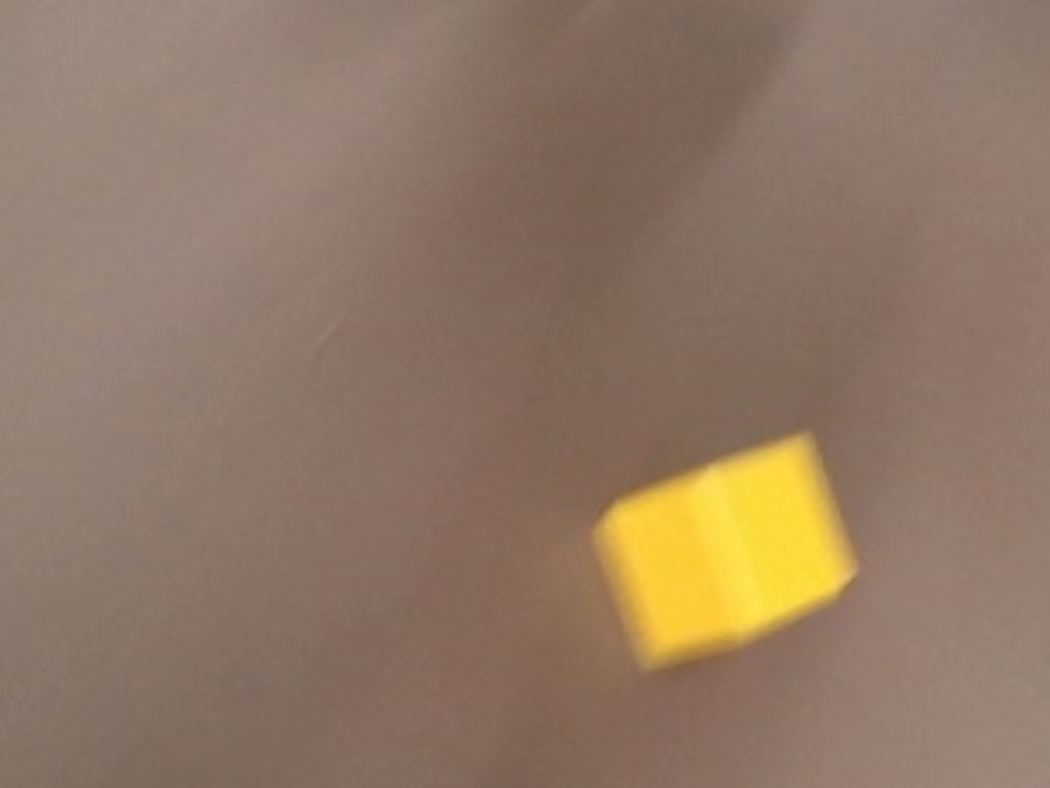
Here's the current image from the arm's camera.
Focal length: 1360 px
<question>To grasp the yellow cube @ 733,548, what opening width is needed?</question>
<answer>5.3 centimetres, roughly.</answer>
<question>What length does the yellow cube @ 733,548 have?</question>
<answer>Maybe 7.7 centimetres.</answer>
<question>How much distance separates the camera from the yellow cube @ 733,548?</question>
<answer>Roughly 41.7 centimetres from the viewpoint.</answer>
